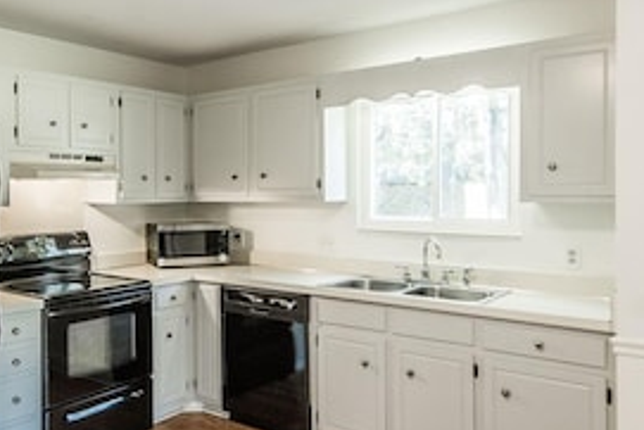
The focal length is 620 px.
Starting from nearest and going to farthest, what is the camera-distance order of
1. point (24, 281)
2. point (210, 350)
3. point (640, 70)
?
point (640, 70) → point (24, 281) → point (210, 350)

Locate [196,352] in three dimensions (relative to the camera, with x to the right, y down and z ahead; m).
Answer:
(-0.86, 0.91, 4.02)

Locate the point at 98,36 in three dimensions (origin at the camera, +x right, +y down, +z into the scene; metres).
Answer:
(-1.46, -1.17, 3.78)

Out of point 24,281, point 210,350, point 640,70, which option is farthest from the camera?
point 210,350

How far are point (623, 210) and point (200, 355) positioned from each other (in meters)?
2.47

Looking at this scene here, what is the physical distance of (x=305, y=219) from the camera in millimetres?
4411

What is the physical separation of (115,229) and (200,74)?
1.46 m

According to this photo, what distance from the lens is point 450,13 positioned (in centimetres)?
385

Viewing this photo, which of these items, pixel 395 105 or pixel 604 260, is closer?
pixel 604 260

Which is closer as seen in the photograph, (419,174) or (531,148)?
(531,148)

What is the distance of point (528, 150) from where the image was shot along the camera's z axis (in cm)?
340

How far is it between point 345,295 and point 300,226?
1.01 metres

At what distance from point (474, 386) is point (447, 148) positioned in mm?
1439

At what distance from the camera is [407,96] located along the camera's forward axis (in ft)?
12.5

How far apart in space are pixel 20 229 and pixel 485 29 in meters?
2.95

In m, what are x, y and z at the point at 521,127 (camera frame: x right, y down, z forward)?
(0.92, -0.44, 3.42)

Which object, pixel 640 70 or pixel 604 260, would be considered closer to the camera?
pixel 640 70

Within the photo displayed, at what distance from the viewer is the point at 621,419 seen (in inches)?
111

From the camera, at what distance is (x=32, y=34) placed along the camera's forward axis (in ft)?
11.7

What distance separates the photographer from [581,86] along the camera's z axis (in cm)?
327

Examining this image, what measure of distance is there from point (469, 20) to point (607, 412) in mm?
2132

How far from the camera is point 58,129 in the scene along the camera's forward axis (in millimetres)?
3457

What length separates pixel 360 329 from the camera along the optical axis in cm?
351
